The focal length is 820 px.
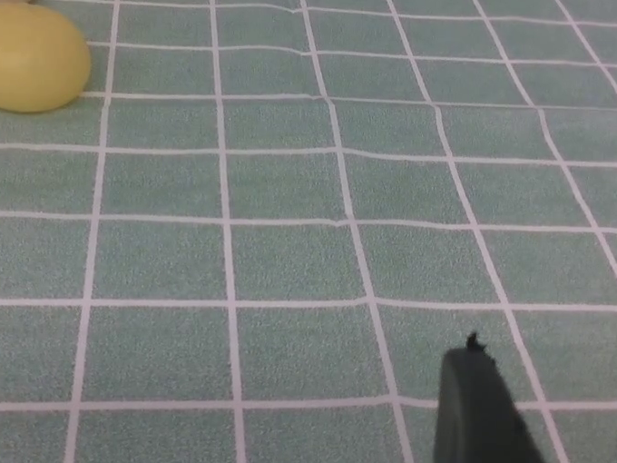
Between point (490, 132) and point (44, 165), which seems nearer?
point (44, 165)

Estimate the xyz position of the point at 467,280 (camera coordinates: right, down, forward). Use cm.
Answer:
(5.6, 1.7, 29.9)

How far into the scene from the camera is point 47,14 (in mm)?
329

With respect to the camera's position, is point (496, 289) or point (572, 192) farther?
point (572, 192)

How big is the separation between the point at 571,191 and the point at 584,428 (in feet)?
0.37

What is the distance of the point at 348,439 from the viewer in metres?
0.25

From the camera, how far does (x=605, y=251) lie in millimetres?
319

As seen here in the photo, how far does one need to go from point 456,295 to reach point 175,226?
0.338ft

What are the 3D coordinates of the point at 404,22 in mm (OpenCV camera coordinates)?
(48, -107, 423)

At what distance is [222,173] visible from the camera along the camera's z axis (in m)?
0.32

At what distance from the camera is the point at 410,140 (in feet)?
1.16

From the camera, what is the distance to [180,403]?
0.25 meters

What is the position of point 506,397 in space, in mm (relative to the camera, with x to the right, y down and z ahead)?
(23, 19, 99)

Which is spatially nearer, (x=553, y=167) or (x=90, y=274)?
(x=90, y=274)

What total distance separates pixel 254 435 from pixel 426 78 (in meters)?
0.21

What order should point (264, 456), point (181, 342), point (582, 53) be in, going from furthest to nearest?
point (582, 53), point (181, 342), point (264, 456)

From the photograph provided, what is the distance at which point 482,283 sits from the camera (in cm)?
29.9

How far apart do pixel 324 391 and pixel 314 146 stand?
12.1 centimetres

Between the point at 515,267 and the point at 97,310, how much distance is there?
15.0 cm

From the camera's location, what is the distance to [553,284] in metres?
0.30

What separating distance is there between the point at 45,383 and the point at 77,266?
48 mm

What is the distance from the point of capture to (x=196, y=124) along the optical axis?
0.34 metres

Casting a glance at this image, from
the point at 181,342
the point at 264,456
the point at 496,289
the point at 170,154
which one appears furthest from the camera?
the point at 170,154
